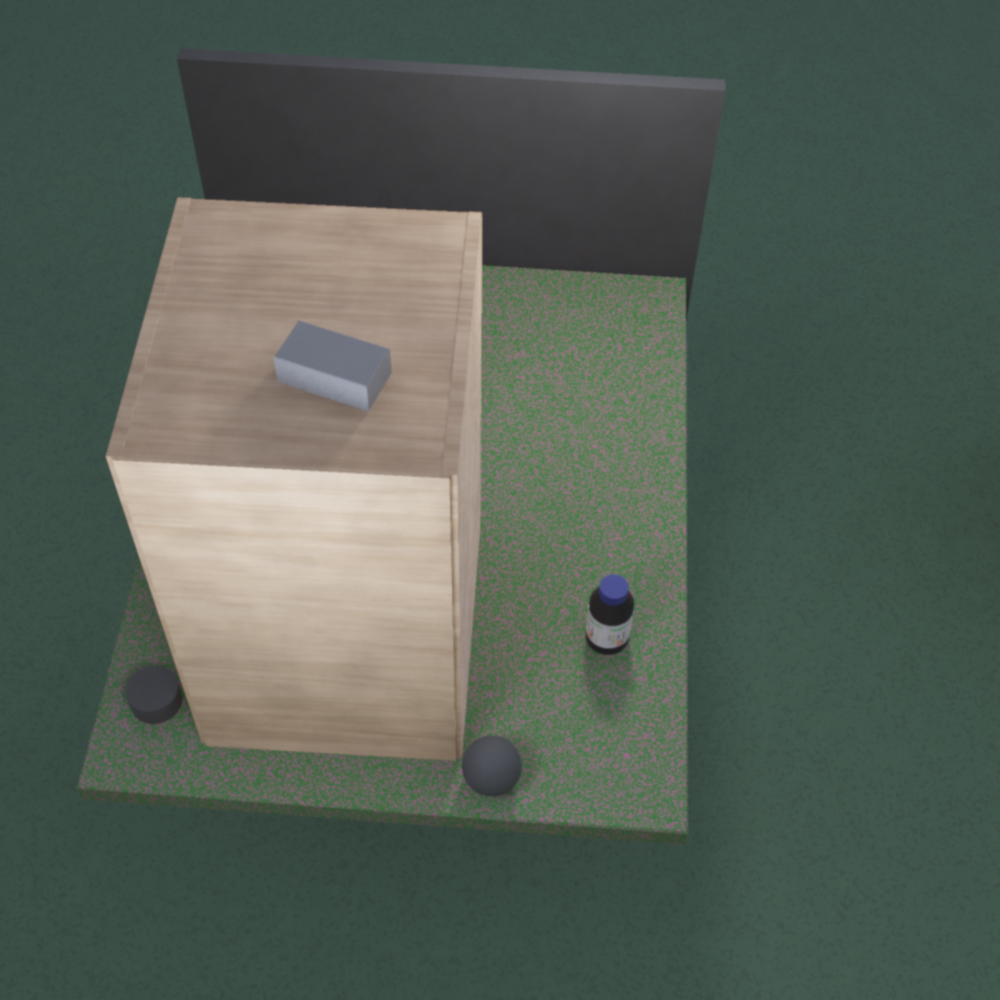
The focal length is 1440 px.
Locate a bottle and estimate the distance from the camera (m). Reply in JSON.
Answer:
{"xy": [610, 616], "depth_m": 1.504}

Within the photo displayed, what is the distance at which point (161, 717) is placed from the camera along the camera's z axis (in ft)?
4.913

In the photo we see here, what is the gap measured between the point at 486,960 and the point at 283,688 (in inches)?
41.28

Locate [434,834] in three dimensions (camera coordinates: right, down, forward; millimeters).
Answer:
(-108, 553, 2383)

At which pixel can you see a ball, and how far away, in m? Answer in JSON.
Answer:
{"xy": [491, 765], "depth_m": 1.420}

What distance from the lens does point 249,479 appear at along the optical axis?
3.654 feet

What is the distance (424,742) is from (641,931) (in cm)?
99.0

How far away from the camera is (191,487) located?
1.127 meters

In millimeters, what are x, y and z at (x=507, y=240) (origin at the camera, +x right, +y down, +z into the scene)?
(10, -338, 1878)

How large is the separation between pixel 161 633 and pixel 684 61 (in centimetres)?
252.1

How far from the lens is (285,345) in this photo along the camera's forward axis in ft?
3.728

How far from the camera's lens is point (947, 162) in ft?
11.128

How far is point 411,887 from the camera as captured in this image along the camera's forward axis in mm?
2329

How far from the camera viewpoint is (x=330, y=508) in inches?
44.83

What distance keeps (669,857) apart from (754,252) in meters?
1.441

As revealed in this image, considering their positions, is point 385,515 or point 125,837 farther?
point 125,837

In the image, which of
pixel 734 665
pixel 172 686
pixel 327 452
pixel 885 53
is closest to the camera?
pixel 327 452

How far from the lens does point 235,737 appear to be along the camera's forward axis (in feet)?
4.830

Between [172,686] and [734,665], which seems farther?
[734,665]
